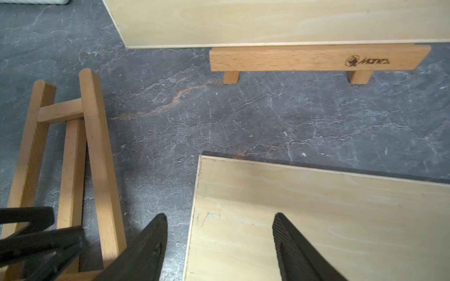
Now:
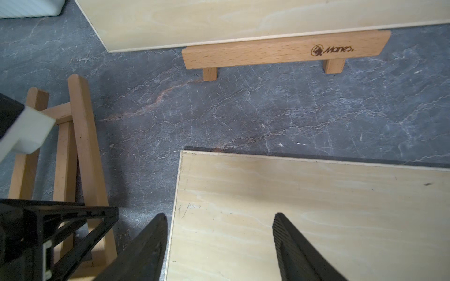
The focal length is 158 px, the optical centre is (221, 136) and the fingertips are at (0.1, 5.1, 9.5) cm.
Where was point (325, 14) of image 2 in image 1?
[365, 24]
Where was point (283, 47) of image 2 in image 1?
[318, 55]
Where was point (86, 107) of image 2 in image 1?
[99, 104]
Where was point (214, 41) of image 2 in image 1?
[242, 43]
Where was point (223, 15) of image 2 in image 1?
[257, 18]
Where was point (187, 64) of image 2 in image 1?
[213, 66]
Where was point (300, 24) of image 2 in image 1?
[337, 33]
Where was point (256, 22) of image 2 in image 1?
[291, 27]
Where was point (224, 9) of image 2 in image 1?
[259, 12]
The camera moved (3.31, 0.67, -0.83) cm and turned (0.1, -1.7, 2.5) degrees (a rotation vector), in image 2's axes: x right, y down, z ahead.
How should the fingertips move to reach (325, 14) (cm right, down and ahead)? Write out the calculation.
Same point in image 1: (365, 24)
Lens distortion: small
Corrected for the turn = (365, 24) rotated by (-0.1, 1.7, -2.5) degrees = (368, 15)
Disparity in x = 368 − 325 = 43 px
Pixels from centre = 368 − 221 = 147 px
Depth = (focal length × move right − pixels from centre × move ahead) / disparity = (158 × 3.31 − 147 × (-0.83)) / 43 = (522.98 − (-122.01)) / 43 = 644.99 / 43 = 15.0 cm
Right of the camera ≈ 10.0 cm
Down from the camera ≈ -10.9 cm
From the fingertips = (right, down, depth) − fingertips = (10.0, -10.9, 15.0) − (0.1, 5.1, 9.5) = (9.9, -16.0, 5.5) cm
Between the fingers? no
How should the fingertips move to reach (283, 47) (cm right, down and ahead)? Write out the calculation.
Same point in image 1: (318, 55)
Lens distortion: small
Corrected for the turn = (318, 55) rotated by (-0.1, 1.7, -2.5) degrees = (321, 50)
Disparity in x = 321 − 283 = 38 px
Pixels from centre = 321 − 221 = 100 px
Depth = (focal length × move right − pixels from centre × move ahead) / disparity = (158 × 3.31 − 100 × (-0.83)) / 38 = (522.98 − (-83)) / 38 = 605.98 / 38 = 15.9 cm
Right of the camera ≈ 6.3 cm
Down from the camera ≈ -8.4 cm
From the fingertips = (right, down, depth) − fingertips = (6.3, -8.4, 15.9) − (0.1, 5.1, 9.5) = (6.2, -13.5, 6.4) cm
Between the fingers? no
